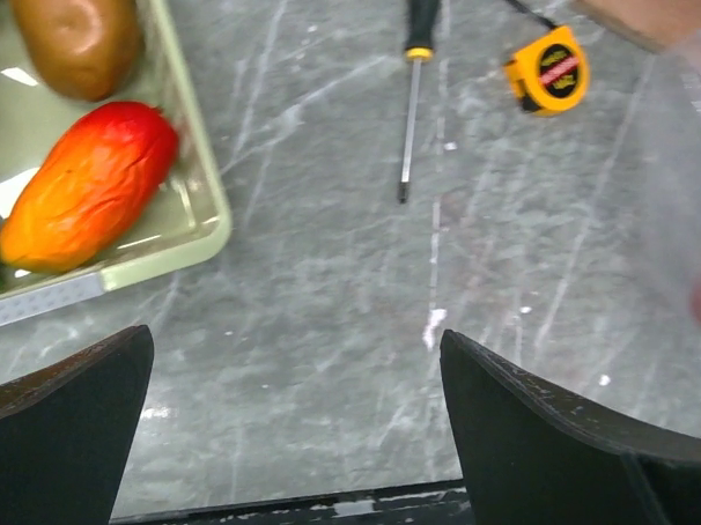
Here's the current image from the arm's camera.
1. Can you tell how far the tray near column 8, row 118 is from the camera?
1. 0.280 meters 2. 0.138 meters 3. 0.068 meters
1. 0.280 meters
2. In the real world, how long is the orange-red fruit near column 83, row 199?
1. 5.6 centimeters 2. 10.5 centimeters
2. 10.5 centimeters
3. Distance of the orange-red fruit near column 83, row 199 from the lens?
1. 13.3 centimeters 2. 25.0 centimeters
2. 25.0 centimeters
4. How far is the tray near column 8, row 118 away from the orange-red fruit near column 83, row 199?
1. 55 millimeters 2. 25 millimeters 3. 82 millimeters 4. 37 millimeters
3. 82 millimeters
